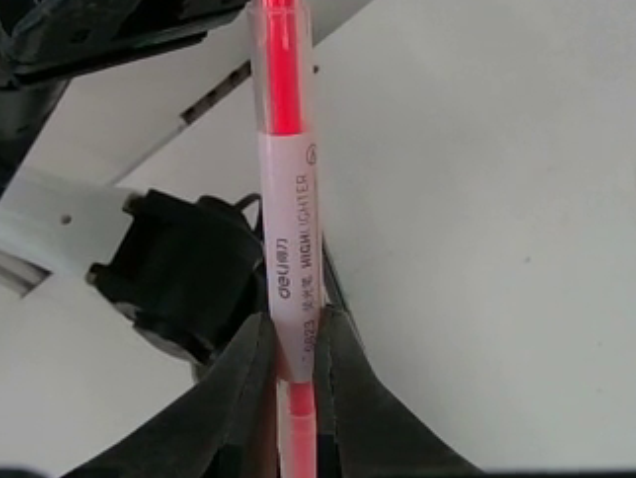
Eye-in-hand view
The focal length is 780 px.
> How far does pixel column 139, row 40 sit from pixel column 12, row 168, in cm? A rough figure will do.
16 cm
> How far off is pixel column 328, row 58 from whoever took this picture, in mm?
678 mm
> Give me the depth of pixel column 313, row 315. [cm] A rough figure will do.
13 cm
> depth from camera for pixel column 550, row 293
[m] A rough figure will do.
0.44 m
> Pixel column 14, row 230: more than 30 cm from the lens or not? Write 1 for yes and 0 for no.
1
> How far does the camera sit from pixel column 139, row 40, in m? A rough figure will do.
0.17 m
